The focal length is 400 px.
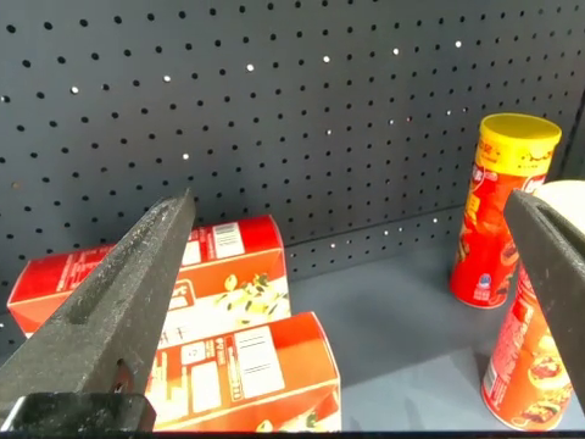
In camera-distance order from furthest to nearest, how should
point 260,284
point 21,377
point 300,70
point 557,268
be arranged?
point 300,70
point 260,284
point 557,268
point 21,377

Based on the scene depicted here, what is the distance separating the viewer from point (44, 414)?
0.213 ft

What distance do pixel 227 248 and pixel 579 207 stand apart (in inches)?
10.74

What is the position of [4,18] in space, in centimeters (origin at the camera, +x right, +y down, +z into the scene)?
(-24.3, -17.0, 35.2)

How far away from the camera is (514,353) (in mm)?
296

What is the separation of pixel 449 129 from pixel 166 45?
38.0 centimetres

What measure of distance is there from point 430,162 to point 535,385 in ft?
1.12

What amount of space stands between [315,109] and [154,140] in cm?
18.6

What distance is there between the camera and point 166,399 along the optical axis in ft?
0.75

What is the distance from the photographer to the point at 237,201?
48.1 cm

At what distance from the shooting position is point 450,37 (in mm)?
496

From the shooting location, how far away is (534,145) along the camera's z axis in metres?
0.35

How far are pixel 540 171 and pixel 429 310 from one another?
192 mm

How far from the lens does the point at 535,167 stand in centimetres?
35.7

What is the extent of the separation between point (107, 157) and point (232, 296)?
0.688 feet

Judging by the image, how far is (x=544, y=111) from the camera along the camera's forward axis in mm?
585

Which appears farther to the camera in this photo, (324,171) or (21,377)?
(324,171)

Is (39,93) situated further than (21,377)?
Yes

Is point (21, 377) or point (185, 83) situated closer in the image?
point (21, 377)

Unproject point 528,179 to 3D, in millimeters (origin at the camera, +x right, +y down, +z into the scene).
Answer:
(225, -38, 363)

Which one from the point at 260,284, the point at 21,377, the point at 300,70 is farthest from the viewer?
the point at 300,70

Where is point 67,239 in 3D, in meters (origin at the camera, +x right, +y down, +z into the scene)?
(-0.241, 0.022, 0.441)

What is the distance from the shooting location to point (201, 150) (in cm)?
45.0
